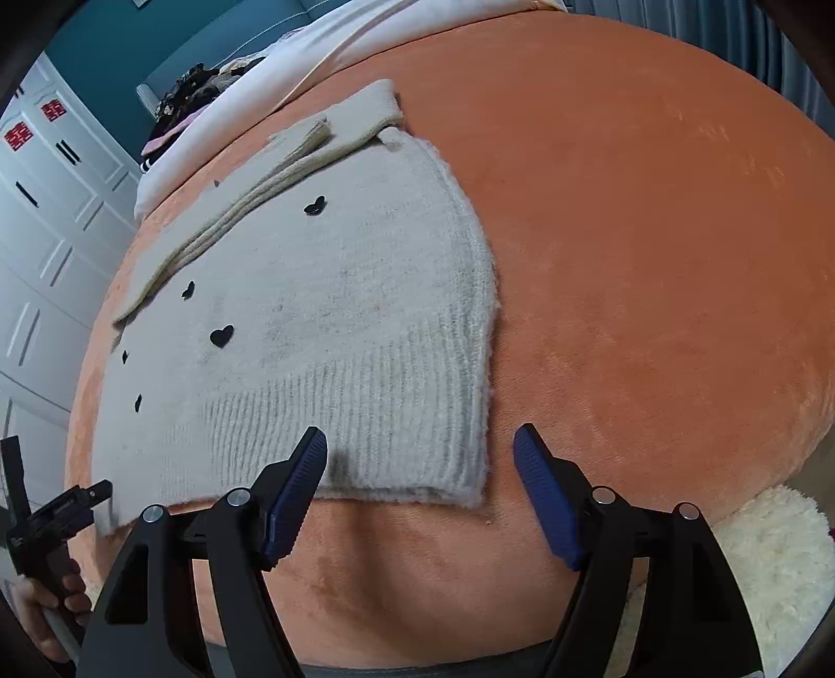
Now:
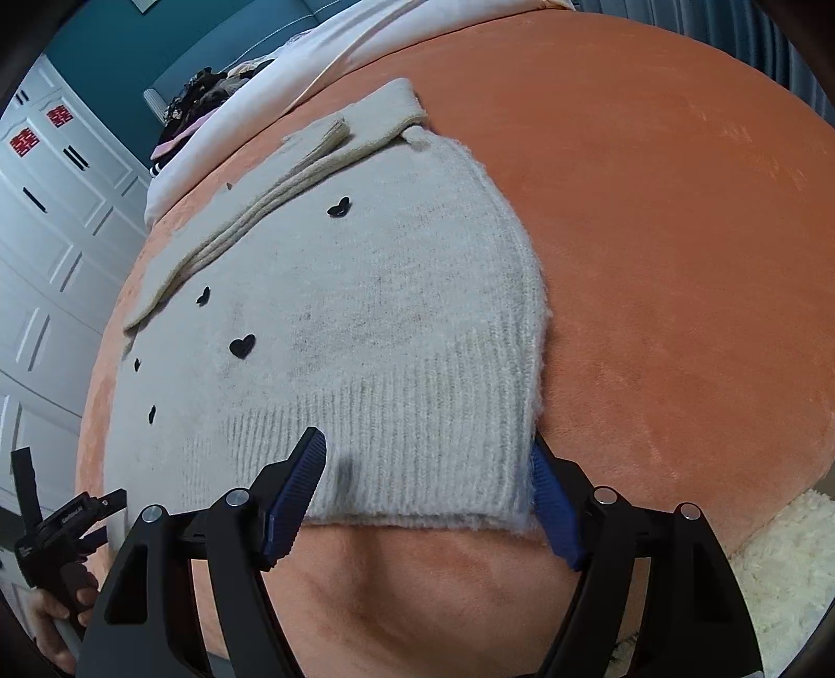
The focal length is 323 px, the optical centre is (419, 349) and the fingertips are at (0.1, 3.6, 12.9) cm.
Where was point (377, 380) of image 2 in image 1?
[338, 365]
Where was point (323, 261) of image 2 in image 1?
[297, 256]
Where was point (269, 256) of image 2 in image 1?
[249, 252]
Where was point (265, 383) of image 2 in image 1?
[241, 370]
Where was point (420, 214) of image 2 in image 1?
[386, 212]
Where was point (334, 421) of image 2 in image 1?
[299, 403]
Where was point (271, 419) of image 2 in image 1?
[244, 402]
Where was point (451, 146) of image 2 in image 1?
[421, 147]
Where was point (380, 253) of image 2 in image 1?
[348, 248]
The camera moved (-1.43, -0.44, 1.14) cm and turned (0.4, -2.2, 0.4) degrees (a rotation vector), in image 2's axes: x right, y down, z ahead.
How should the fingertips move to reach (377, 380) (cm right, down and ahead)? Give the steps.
Same point in image 1: (338, 365)
Lens distortion: small
With the camera's turn undone = (338, 365) rotated by (-0.4, 2.2, -0.4) degrees = (351, 368)
Shift in x = 351 - 377 = -26 px
Pixels from centre = 351 - 419 = -68 px
Depth = (focal length * move right - pixels from centre * move ahead) / shift = (323 * (-1.43) - (-68) * 1.14) / (-26) = (-461.89 - (-77.52)) / (-26) = -384.37 / (-26) = 14.8 cm
Right of the camera = (x - centre x) * depth / focal length = (377 - 419) * 14.8 / 323 = -1.9 cm
Down from the camera = (y - centre y) * depth / focal length = (380 - 349) * 14.8 / 323 = 1.4 cm
Offset = (right, down, depth) - fingertips = (-1.9, 1.4, 14.8) - (0.1, 3.6, 12.9) = (-2.0, -2.2, 1.9) cm
If I closed now, would that point be between the fingertips? no
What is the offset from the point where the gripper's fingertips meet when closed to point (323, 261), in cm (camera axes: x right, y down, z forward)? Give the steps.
Same point in image 1: (297, 256)
Lens distortion: too large to triangulate
Depth by eye: about 19.3 cm
Right of the camera: about -6.1 cm
Down from the camera: about -5.5 cm
Offset = (right, down, depth) - fingertips = (-6.1, -5.5, 19.3) - (0.1, 3.6, 12.9) = (-6.2, -9.1, 6.4) cm
If I closed now, would that point be between the fingertips? no
